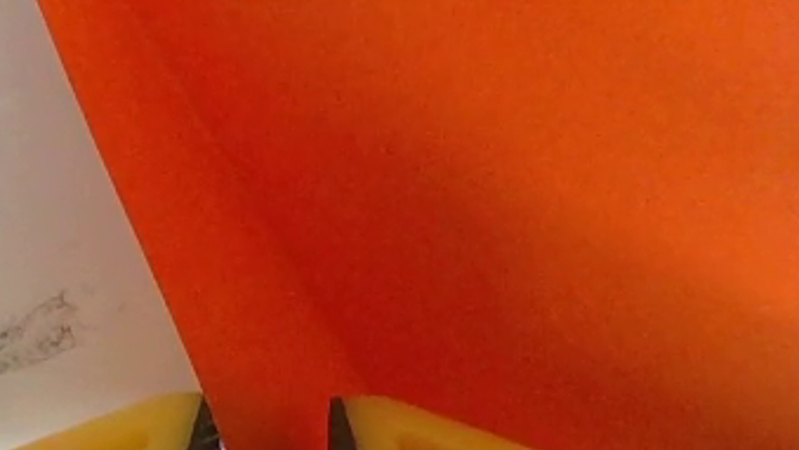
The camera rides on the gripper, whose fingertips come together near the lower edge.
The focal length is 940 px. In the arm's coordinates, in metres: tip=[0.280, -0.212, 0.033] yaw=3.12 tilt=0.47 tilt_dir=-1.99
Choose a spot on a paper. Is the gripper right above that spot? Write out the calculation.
Paper: pixel (526, 187)
Spot straight below the gripper: (253, 393)
Offset right in the picture ≈ 0.035 m
Offset up in the picture ≈ 0.023 m
Picture right, in the arm's axes = (cos(yaw), sin(yaw)) = (cos(3.12), sin(3.12)) = (-1.000, 0.022)
Picture up, in the arm's axes = (-sin(yaw), cos(yaw)) = (-0.022, -1.000)
Move = offset right * picture right + offset up * picture up = 0.035 * (-1.000, 0.022) + 0.023 * (-0.022, -1.000) = (-0.036, -0.022) m
Target = tip + move = (0.280, -0.212) + (-0.036, -0.022) = (0.244, -0.234) m
Length of the move = sqrt((-0.036)^2 + (-0.022)^2) = 0.042 m
Lined up (within 0.02 m)? 0.042 >= 0.02, so no
